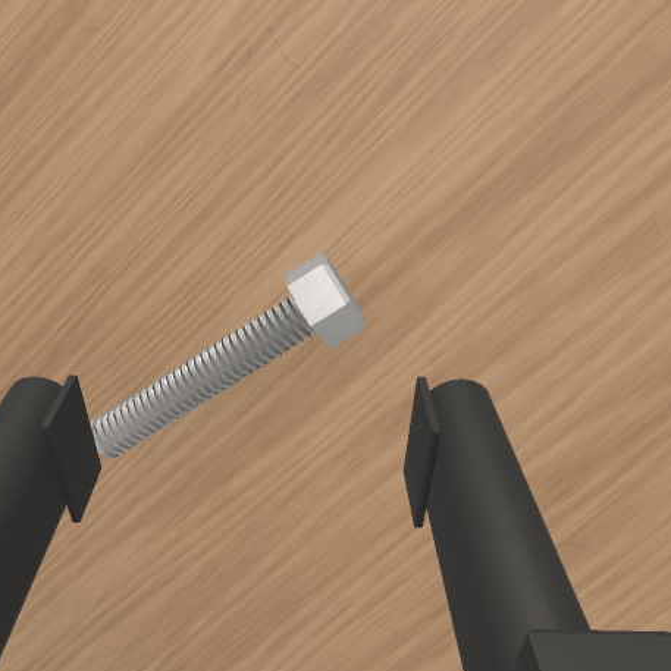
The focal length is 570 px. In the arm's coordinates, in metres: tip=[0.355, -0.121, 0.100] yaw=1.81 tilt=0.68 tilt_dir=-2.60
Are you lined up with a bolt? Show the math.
Bolt: pixel (237, 356)
Where the gripper would land if it went straight down: (333, 405)
Offset right in the picture ~ -0.029 m
Offset up in the picture ~ 0.017 m
Picture right, in the arm's axes = (cos(yaw), sin(yaw)) = (cos(1.81), sin(1.81)) = (-0.237, 0.972)
Picture up, in the arm's axes = (-sin(yaw), cos(yaw)) = (-0.972, -0.237)
Move = offset right * picture right + offset up * picture up = -0.029 * (-0.237, 0.972) + 0.017 * (-0.972, -0.237) = (-0.010, -0.032) m
Goal = tip + move = (0.355, -0.121) + (-0.010, -0.032) = (0.345, -0.153) m
Length of the move = sqrt((-0.010)**2 + (-0.032)**2) = 0.034 m
Lined up (within 0.02 m)? 0.034 >= 0.02, so no
